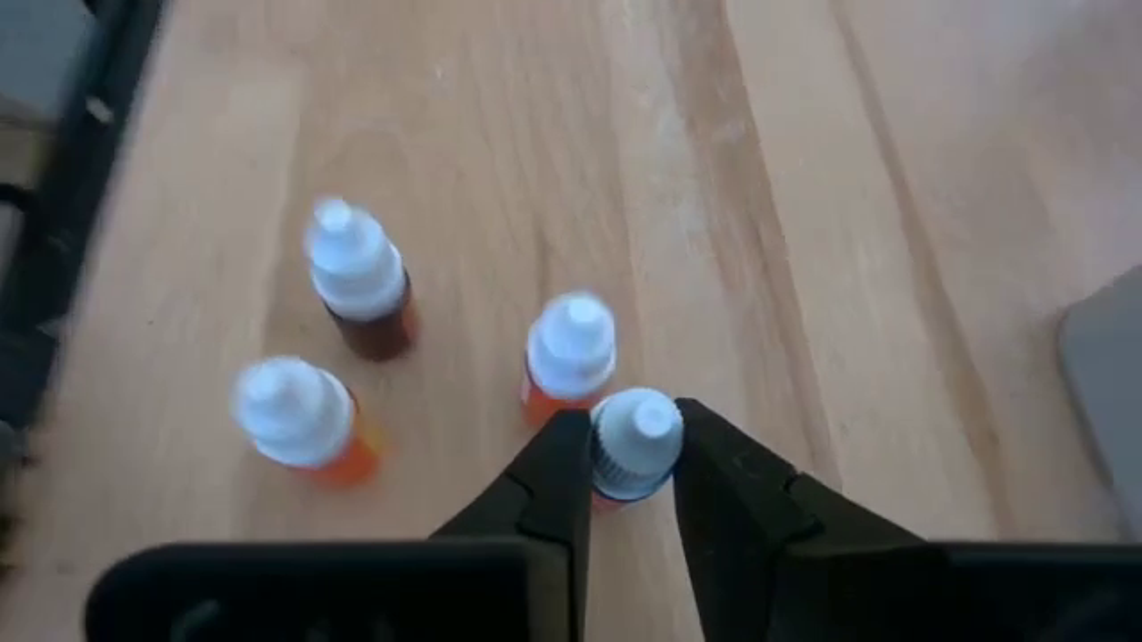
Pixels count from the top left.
For the small bottle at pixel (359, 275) to get to the white cap at pixel (636, 418), it must be dragged across the image to the right.
The way the white cap at pixel (636, 418) must go, vertically in the frame, to land at the small bottle is up.
